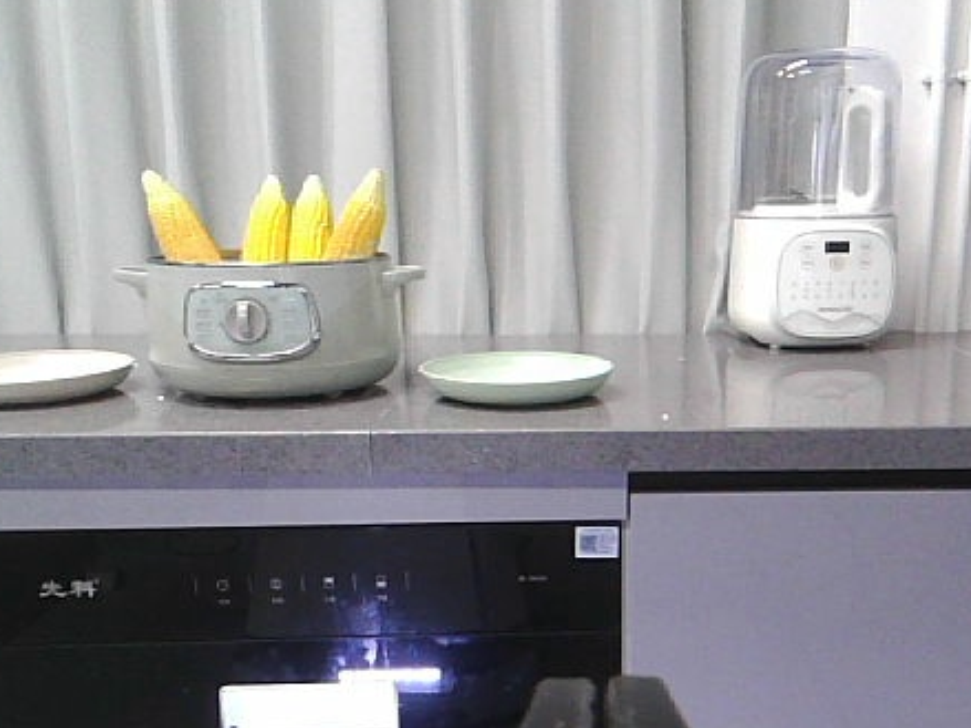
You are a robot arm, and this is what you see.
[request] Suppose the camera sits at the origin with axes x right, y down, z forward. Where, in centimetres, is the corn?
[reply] (-41.9, -24.8, 110.1)
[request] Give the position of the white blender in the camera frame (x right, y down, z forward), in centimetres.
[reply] (25.8, -25.9, 136.4)
